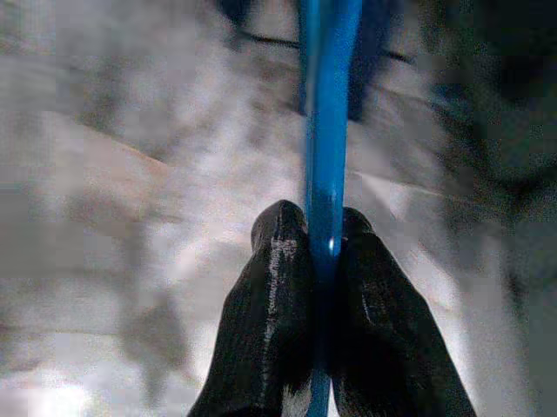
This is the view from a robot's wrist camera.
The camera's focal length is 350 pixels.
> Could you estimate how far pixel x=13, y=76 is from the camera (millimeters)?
859 mm
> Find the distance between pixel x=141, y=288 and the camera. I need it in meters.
0.728 m
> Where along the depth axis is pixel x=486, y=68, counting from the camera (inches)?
34.7 in
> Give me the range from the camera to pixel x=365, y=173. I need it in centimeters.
88.2 cm
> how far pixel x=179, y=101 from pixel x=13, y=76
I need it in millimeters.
402 mm
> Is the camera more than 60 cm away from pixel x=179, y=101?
yes
